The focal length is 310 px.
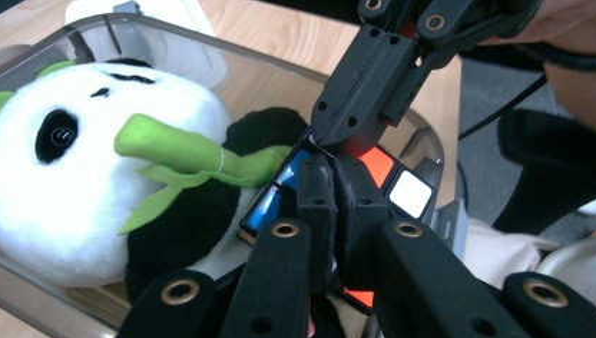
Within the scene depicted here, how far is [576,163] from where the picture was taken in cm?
29.8

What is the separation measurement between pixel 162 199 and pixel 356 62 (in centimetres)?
9.4

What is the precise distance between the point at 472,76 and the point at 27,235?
147.6cm

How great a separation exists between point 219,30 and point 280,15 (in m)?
0.096

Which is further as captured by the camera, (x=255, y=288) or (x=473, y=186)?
(x=473, y=186)

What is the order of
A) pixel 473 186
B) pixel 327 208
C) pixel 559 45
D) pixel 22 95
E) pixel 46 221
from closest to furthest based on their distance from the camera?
pixel 327 208, pixel 46 221, pixel 22 95, pixel 559 45, pixel 473 186

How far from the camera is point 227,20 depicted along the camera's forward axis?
444mm

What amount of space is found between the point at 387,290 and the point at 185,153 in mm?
96

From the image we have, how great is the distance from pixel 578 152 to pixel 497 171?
2.623ft

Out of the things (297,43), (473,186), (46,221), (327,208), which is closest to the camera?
(327,208)

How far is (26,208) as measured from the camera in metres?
0.136

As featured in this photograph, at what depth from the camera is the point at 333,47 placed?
1.388ft

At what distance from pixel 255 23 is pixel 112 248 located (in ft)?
1.284

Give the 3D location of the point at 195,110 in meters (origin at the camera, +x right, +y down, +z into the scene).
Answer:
(-0.056, -0.031, 0.169)

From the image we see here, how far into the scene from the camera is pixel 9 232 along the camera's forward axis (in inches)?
5.31

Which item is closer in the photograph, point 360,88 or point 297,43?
point 360,88

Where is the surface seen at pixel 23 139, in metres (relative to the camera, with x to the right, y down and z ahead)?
(-0.130, -0.014, 0.147)

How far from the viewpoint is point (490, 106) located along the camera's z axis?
3.881 ft

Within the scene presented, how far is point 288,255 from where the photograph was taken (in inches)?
2.48

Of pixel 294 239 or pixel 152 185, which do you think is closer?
pixel 294 239

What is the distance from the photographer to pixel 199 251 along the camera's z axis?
13.6 cm

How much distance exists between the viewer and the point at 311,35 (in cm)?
43.8

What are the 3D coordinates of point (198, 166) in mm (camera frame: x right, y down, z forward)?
(-43, -1, 134)
